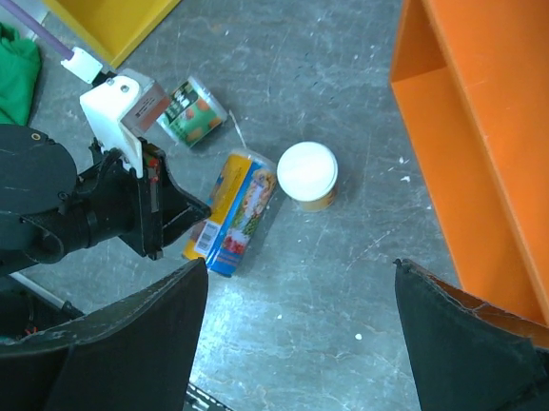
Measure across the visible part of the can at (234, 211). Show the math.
Actual size ≈ 6.4 cm
Opposite edges: (208, 199), (258, 223)
Size in the image = √((258 − 208)² + (223 − 199)²) = 55 px
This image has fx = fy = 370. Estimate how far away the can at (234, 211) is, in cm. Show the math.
Depth = focal length × actual size / size in the image = 370 × 6.4 / 55 = 43.1 cm
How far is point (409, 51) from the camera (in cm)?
42.0
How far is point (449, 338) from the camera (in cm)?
9.4
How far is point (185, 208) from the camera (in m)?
0.354
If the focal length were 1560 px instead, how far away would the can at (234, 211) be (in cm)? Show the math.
Depth = focal length × actual size / size in the image = 1560 × 6.4 / 55 = 181.5 cm
